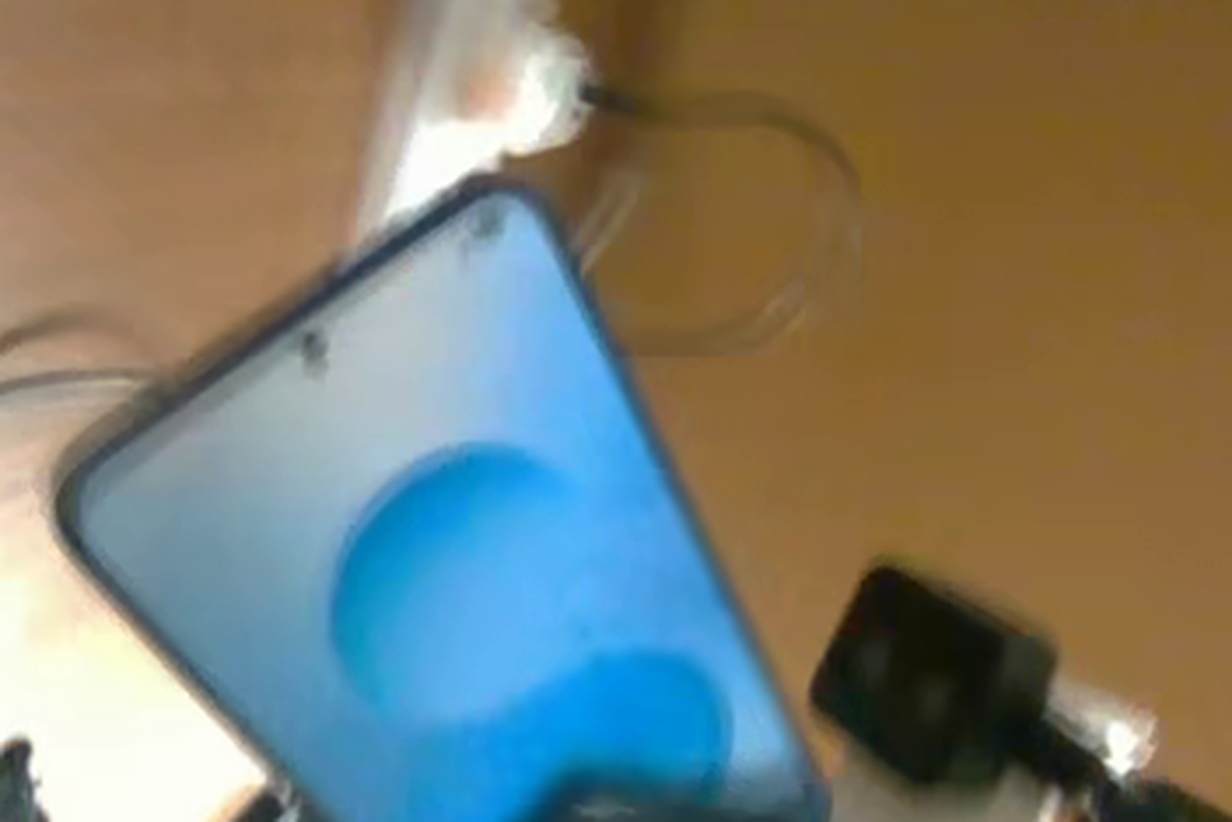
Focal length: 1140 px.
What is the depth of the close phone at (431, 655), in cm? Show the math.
Actual span ≈ 7.3 cm
Edge pixels: (293, 779), (660, 451)
Span in the image = √((660 - 293)² + (779 - 451)²) = 492 px
Depth = focal length × actual span / span in the image = 1140 × 7.3 / 492 = 16.9 cm
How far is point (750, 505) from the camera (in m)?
0.921
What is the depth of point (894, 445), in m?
0.866
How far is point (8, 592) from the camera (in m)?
0.356
